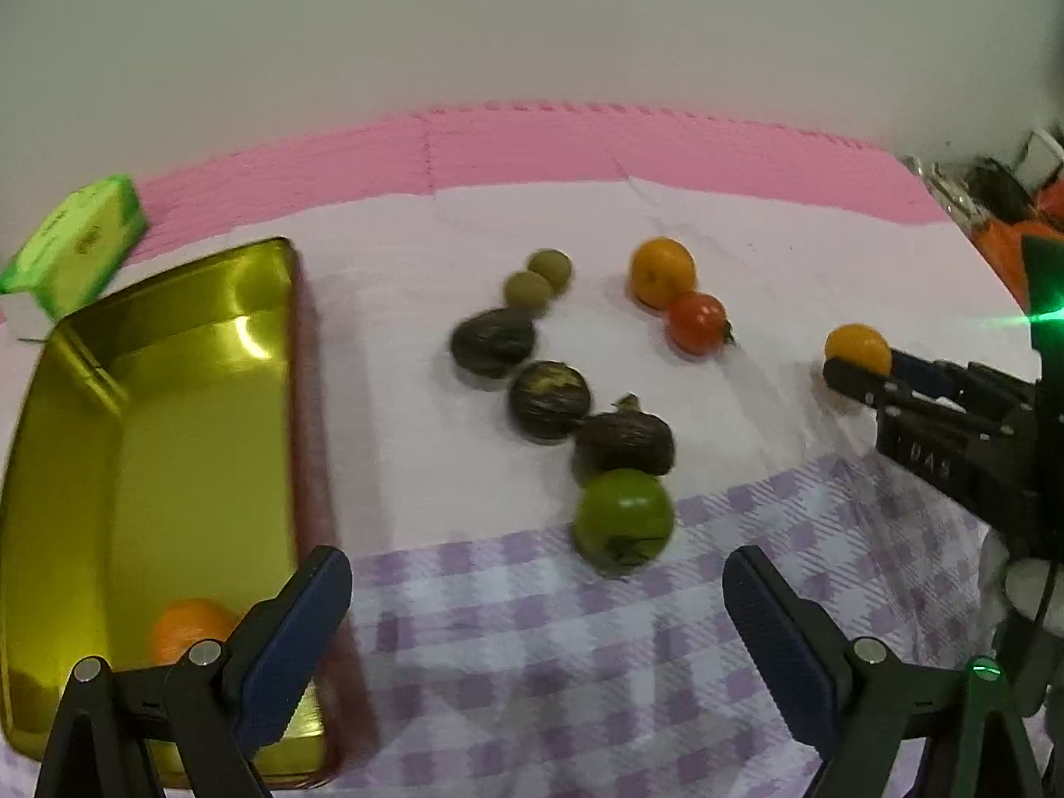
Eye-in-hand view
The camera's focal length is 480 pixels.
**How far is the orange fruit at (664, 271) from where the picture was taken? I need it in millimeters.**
Somewhere near 238 millimeters.

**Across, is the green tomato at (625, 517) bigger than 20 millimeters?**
yes

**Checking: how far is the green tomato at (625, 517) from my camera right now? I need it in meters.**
Looks like 0.165 meters.

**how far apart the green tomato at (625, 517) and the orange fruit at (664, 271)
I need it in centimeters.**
I get 13.7 centimeters.

